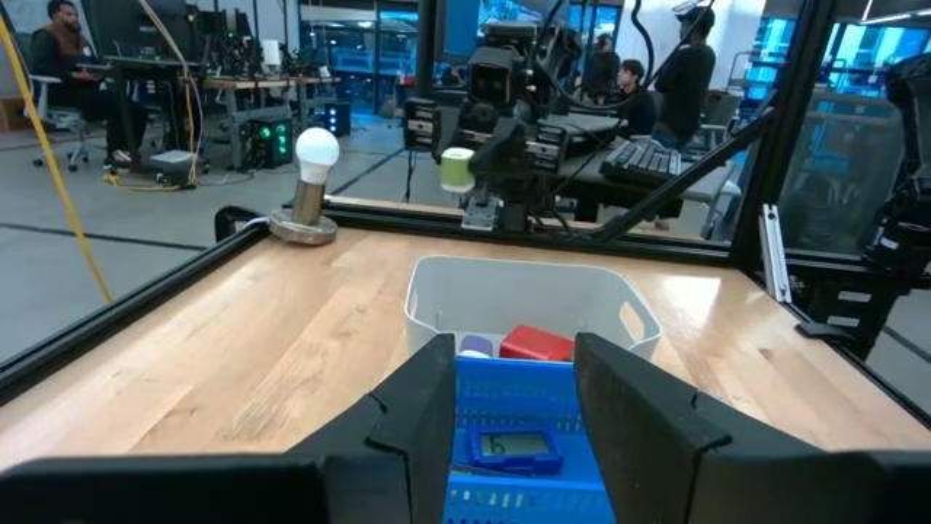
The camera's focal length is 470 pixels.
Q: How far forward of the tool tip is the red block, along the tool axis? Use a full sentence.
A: The remaining forward travel before the fingers are even with the red block is 10.6 inches.
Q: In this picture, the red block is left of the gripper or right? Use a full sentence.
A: With the gripper as reference, the red block sits to the right.
